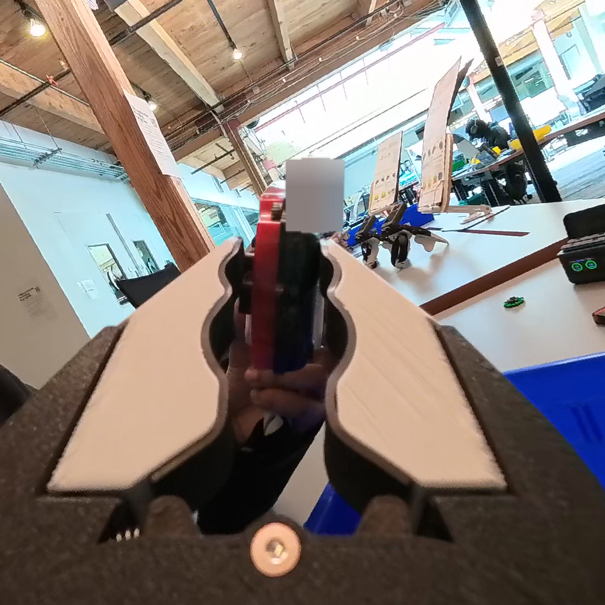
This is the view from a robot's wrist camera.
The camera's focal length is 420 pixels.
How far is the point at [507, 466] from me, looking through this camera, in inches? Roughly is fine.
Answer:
approximately 3 inches
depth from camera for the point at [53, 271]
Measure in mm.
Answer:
approximately 3895 millimetres
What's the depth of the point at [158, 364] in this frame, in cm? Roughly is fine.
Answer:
approximately 8 centimetres
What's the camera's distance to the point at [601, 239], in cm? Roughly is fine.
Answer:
approximately 57 centimetres
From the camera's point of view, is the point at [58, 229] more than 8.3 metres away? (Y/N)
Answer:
N
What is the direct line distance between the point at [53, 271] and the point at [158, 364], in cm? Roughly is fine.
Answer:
approximately 448 centimetres
